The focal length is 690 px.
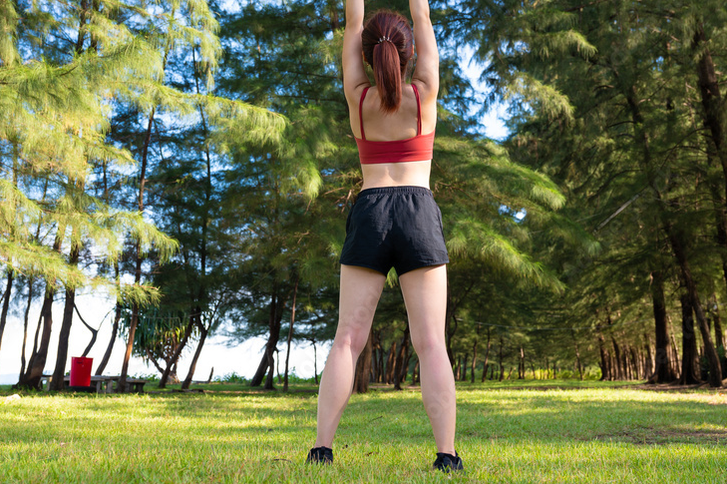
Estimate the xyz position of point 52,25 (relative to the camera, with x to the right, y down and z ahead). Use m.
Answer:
(-5.46, -3.81, 12.05)

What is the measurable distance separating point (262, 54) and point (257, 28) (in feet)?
1.69

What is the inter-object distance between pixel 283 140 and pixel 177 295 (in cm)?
887

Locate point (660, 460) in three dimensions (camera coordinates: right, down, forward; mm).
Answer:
(1535, 1125, 3563)

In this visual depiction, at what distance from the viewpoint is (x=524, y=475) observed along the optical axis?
9.13 feet

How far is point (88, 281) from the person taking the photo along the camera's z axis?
10657mm

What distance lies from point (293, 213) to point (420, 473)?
10.9 metres

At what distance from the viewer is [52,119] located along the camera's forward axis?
794 centimetres

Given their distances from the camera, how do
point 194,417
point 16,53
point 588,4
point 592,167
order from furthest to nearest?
1. point 592,167
2. point 588,4
3. point 16,53
4. point 194,417

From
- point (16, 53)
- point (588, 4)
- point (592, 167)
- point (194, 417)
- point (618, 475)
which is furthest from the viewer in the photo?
point (592, 167)

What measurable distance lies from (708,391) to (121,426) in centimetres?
1264

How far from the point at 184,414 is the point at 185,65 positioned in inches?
467

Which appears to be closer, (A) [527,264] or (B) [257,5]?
(A) [527,264]

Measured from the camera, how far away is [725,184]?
47.8 feet

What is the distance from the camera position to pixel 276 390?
18.8 m

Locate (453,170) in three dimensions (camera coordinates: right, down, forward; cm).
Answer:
(154, -124, 1172)

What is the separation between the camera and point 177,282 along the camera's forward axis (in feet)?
60.3

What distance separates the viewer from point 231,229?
569 inches

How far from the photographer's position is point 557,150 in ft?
54.2

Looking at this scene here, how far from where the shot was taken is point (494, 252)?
11.0 m

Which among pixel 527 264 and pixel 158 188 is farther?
pixel 158 188

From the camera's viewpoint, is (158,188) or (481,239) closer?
(481,239)

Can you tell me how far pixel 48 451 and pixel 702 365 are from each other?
26.8 m
